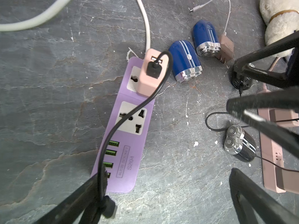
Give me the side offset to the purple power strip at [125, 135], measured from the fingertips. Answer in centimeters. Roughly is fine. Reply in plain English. The sideways correction needed to align the end effector with the purple power strip at [125, 135] is 5 centimeters left.
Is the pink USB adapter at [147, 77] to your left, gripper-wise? yes
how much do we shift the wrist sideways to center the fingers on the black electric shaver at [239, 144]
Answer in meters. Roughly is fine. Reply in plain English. The left/right gap between the gripper fingers and the black electric shaver at [239, 144] measures 0.13 meters right.
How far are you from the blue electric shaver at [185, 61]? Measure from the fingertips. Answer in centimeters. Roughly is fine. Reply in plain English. Distance from the claw tips to the blue electric shaver at [185, 61] is estimated at 18 centimeters.
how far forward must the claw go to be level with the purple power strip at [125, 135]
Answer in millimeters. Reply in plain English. The axial distance from the jaws to the purple power strip at [125, 135] is 58 millimeters.
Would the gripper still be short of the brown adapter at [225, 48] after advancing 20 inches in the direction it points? no
